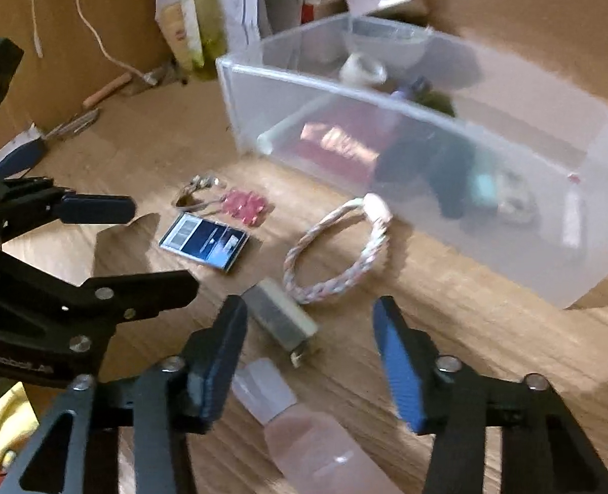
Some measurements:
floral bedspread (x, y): can't see any floral bedspread
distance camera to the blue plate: not in frame
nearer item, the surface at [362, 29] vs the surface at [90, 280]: the surface at [90, 280]
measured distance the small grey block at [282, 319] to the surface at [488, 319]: 10.3 cm
